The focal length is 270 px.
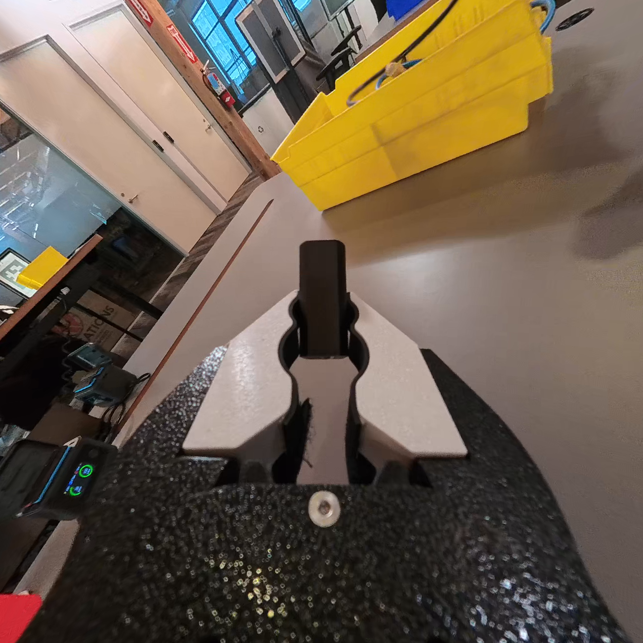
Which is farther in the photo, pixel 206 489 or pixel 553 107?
pixel 553 107

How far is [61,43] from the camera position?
9.763ft

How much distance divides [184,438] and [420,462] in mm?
55

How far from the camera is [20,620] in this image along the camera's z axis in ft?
0.540

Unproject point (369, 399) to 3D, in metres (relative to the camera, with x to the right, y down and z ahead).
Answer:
(0.013, 0.022, 0.075)

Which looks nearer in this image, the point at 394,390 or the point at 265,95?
the point at 394,390

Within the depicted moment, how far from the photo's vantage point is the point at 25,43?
2765 mm

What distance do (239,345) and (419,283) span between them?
0.180m

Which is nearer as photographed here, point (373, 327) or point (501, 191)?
point (373, 327)

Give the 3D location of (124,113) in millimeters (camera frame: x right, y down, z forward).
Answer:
(-2476, -2615, 3395)

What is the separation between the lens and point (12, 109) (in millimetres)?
2652

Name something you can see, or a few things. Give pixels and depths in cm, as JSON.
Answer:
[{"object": "black block", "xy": [322, 299], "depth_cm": 11.3}]

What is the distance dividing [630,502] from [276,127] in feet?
15.979

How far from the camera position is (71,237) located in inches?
118.82

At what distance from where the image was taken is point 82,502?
0.978ft

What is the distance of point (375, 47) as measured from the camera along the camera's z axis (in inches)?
49.80

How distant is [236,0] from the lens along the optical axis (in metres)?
3.863

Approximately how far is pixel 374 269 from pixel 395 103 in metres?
0.167
